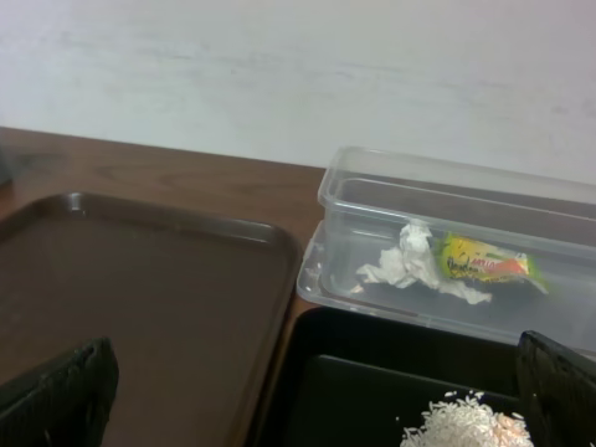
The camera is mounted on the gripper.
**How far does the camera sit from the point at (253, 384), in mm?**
275 mm.

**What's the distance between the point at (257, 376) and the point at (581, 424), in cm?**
23.8 cm.

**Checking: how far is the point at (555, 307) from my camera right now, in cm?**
35.9 cm.

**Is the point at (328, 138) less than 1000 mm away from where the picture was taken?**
Yes.

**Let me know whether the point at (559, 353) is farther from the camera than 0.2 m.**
No.

